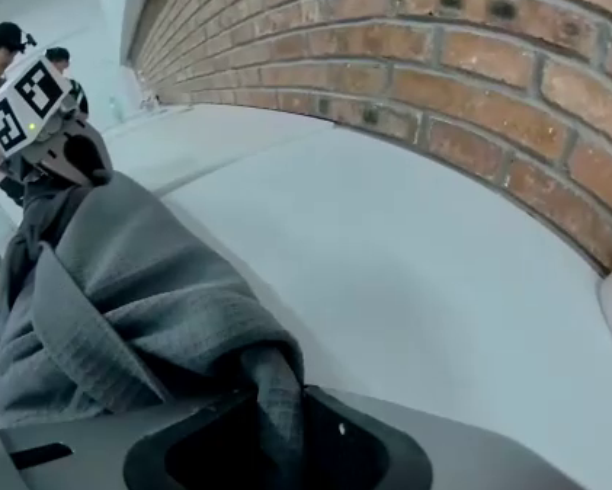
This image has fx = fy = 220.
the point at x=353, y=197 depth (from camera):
23.1 centimeters
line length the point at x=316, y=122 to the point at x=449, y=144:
25.1 centimeters
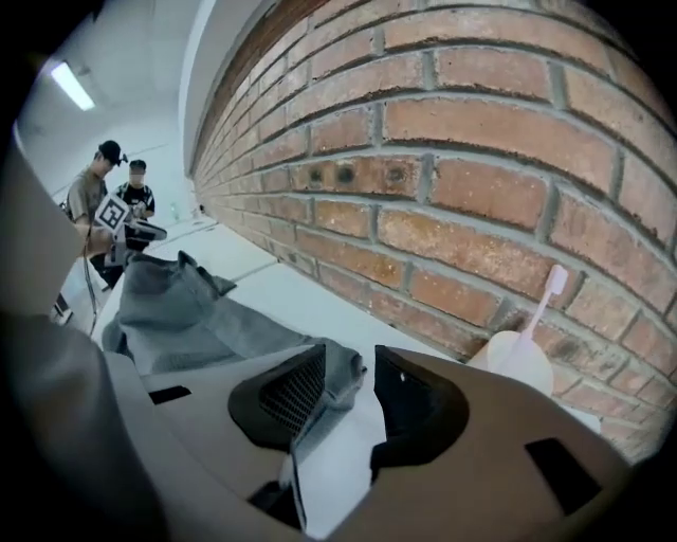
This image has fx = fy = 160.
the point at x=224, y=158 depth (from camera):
47.3 centimeters
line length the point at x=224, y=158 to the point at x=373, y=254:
72.9 centimeters
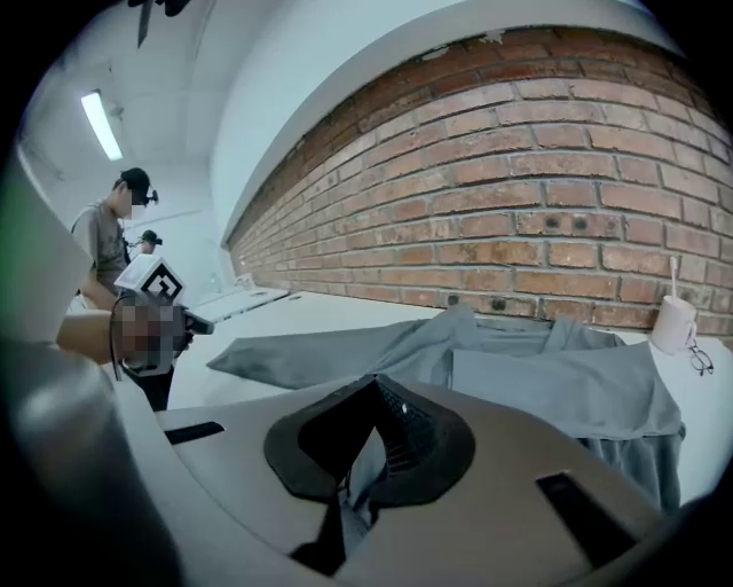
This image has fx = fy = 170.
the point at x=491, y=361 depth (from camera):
21.1 centimeters
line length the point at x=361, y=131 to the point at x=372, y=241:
35.1 centimeters
